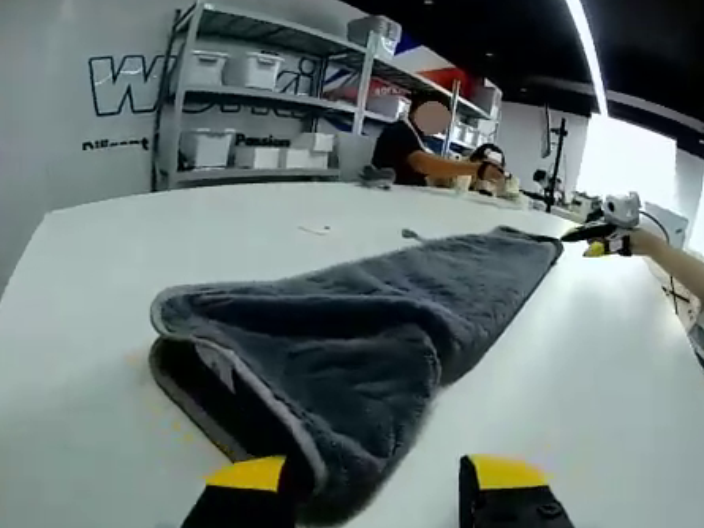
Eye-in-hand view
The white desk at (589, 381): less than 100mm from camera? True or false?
False
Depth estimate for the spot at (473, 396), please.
About 185mm.
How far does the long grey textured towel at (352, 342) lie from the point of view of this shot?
Approximately 182mm.
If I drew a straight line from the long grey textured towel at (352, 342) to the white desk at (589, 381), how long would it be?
About 194mm.
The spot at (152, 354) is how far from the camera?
Approximately 172mm.
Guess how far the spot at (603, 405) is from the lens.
Somewhere near 175mm.
